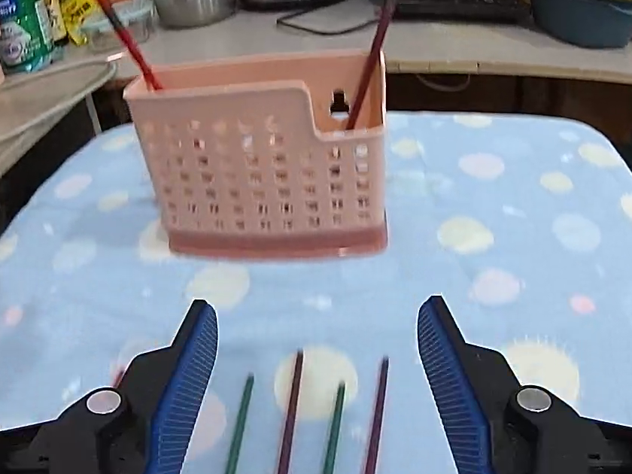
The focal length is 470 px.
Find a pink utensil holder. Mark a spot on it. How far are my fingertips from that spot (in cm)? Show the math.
Where the fingertips would meet: pixel (321, 324), depth ≈ 12.9 cm
Pink utensil holder: pixel (266, 172), depth ≈ 33.0 cm
Forward = object depth − fingertip depth = 33.0 − 12.9 = 20.1 cm
Right of the fingertips ≈ -3.7 cm
Down from the fingertips ≈ -5.3 cm
Total distance = √(forward² + right² + down²) = √(20.1² + (-3.7)² + (-5.3)²) = 21.1 cm
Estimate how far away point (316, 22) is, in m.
0.84
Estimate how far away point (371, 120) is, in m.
0.35
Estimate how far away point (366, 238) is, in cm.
36.5
